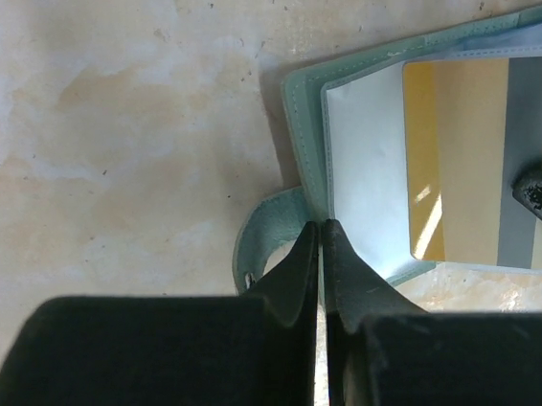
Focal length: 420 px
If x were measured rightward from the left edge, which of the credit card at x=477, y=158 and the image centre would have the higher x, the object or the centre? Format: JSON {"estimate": "the object"}
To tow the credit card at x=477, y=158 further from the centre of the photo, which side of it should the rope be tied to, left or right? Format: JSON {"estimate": "right"}
